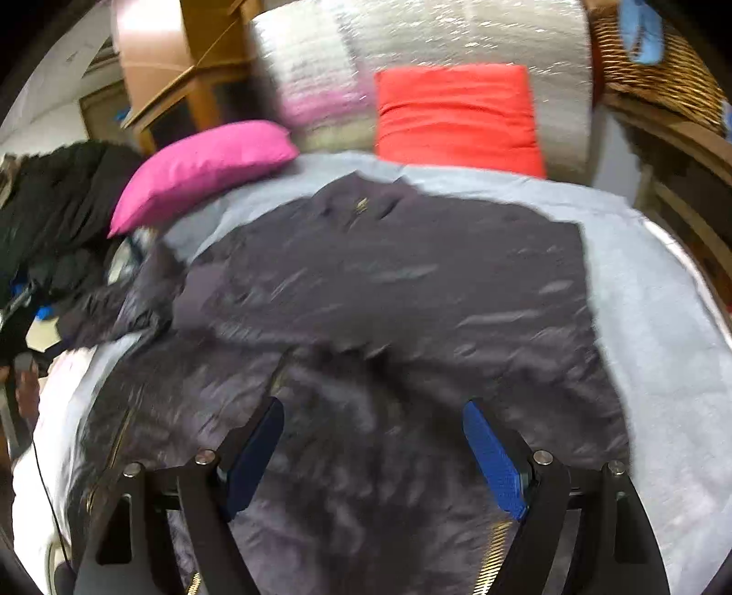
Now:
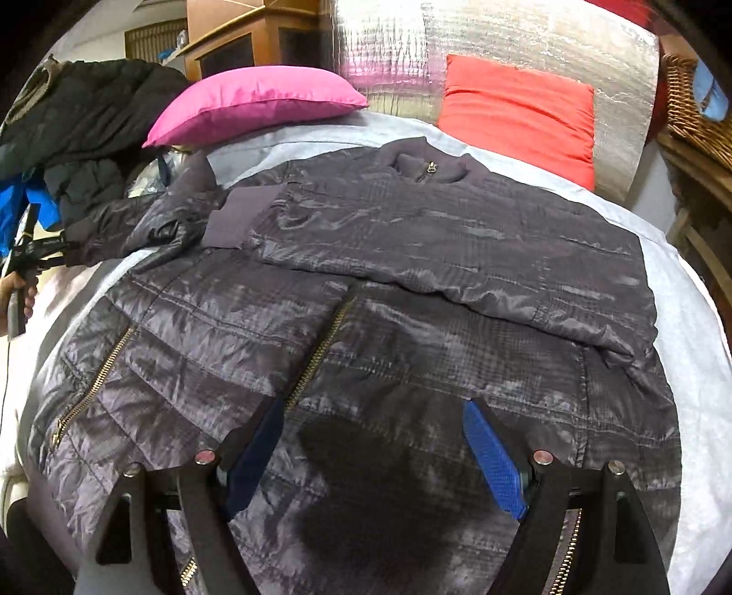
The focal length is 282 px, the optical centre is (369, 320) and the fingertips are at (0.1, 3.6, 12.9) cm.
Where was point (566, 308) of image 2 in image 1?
[476, 339]
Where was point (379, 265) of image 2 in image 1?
[301, 335]
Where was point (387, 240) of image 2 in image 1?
[309, 307]
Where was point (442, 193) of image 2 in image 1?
[368, 236]
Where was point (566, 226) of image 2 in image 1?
[493, 239]
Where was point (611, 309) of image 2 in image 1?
[531, 327]
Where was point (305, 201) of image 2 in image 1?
[243, 278]
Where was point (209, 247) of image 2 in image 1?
[178, 330]
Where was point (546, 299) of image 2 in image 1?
[456, 334]
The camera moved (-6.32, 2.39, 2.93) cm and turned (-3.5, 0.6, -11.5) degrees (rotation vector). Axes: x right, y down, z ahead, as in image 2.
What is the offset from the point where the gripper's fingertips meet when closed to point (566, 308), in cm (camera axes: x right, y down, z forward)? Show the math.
Same point in image 1: (476, 339)
Lens distortion: too large to triangulate
Depth by eye ≈ 14.9 cm
Right of the camera ≈ 12.7 cm
Down from the camera ≈ -0.8 cm
Offset = (right, down, depth) − fingertips = (12.7, -0.8, 14.9) − (0.1, 3.6, 12.9) = (12.6, -4.4, 2.0) cm
Between the fingers? no
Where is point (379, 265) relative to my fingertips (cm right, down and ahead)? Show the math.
Same point in image 1: (301, 335)
Lens distortion: small
Without the rotation = (301, 335) rotated by (3.5, -0.6, 11.5) degrees = (298, 304)
Shift in x = 298 − 379 = -81 px
Pixels from centre = 298 − 369 = -71 px
Depth = (focal length × move right − pixels from centre × move ahead) / shift = (282 × (-6.32) − (-71) × 2.93) / (-81) = (-1782.24 − (-208.03)) / (-81) = -1574.21 / (-81) = 19.4 cm
Right of the camera = (x − centre x) × depth / focal length = (379 − 369) × 19.4 / 282 = 0.7 cm
Down from the camera = (y − centre y) × depth / focal length = (265 − 320) × 19.4 / 282 = -3.8 cm
Offset = (right, down, depth) − fingertips = (0.7, -3.8, 19.4) − (0.1, 3.6, 12.9) = (0.6, -7.4, 6.5) cm
Between the fingers? no
